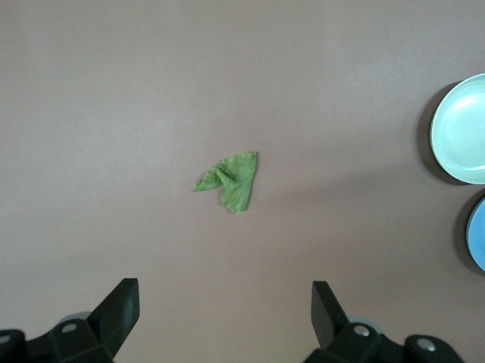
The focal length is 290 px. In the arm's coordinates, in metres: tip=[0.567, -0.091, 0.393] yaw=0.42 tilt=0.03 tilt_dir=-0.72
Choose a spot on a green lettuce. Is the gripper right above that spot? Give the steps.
Green lettuce: at (233, 180)
Spot straight below the gripper: (237, 194)
Offset right in the picture ≈ -0.007 m
Offset up in the picture ≈ 0.027 m
Picture right, in the arm's axes = (cos(yaw), sin(yaw)) = (cos(0.42), sin(0.42)) = (0.913, 0.408)
Picture up, in the arm's axes = (-sin(yaw), cos(yaw)) = (-0.408, 0.913)
Move = offset right × picture right + offset up × picture up = -0.007 × (0.913, 0.408) + 0.027 × (-0.408, 0.913) = (-0.017, 0.022) m
Target = tip + move = (0.567, -0.091) + (-0.017, 0.022) = (0.550, -0.069) m
Distance to move = √((-0.017)² + 0.022²) = 0.028 m
Lined up (within 0.02 m)? 0.028 ≥ 0.02, so no
